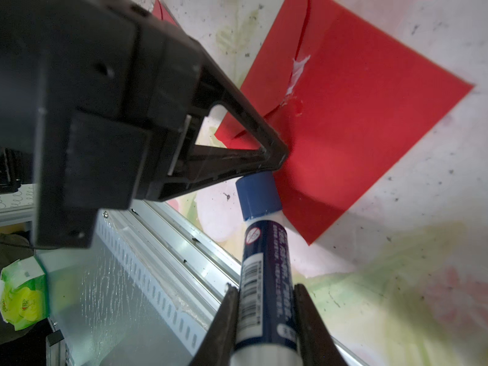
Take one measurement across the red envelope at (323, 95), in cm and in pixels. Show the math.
True span ≈ 10.8 cm
Opposite edges: (267, 37), (391, 166)
Span in pixels = √((391 - 267)² + (166 - 37)²) = 179 px
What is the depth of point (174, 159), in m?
0.085
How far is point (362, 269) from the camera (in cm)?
12.2
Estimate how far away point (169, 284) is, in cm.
22.9
